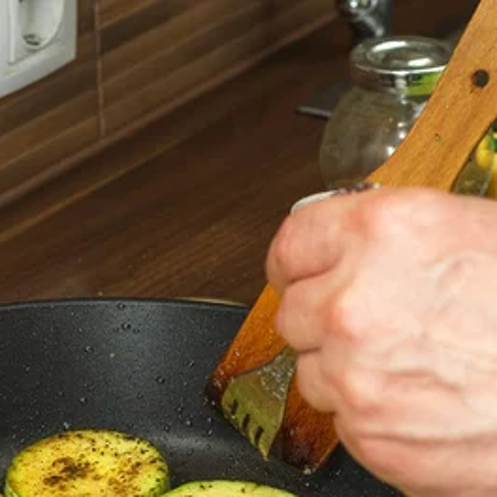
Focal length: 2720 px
Compute the depth of the jar lid @ (400, 64) in camera coordinates. Roughly is fine.
Estimated at 1.3 m.

Compute the depth of the point at (123, 255) in camera coordinates. Roughly is fine.
Estimated at 1.3 m.

Compute the depth of the glass jar @ (390, 112) in camera coordinates. Roughly is fine.
Estimated at 1.3 m.

Compute the depth of the point at (270, 51) in camera coordinates. Roughly is fine.
Estimated at 1.5 m.

